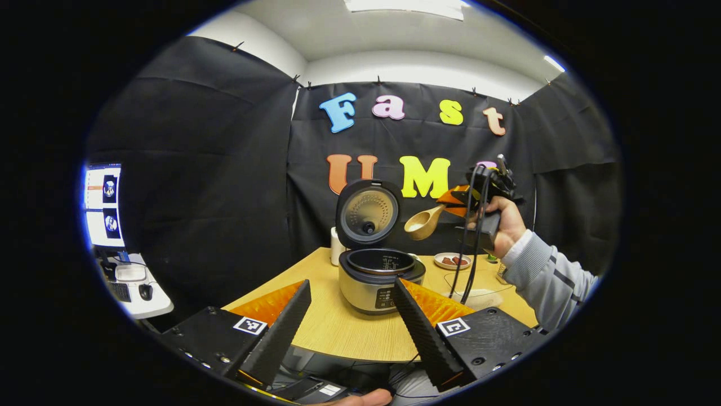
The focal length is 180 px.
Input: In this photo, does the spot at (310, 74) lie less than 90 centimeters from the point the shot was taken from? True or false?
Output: false
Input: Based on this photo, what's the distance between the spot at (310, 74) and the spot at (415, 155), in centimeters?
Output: The distance is about 124.4 centimeters.
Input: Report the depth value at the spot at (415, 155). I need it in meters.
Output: About 1.017 meters from the camera.
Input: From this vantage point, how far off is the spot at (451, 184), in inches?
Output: Roughly 39.2 inches.
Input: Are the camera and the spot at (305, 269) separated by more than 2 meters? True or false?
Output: false
